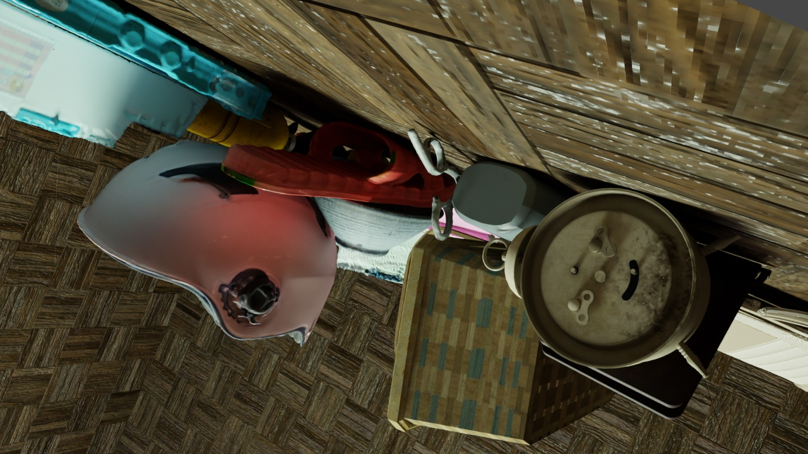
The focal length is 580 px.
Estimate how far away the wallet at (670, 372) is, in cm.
35.2
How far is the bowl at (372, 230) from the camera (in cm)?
56.1
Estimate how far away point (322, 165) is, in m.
0.489
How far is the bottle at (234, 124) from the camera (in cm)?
68.7
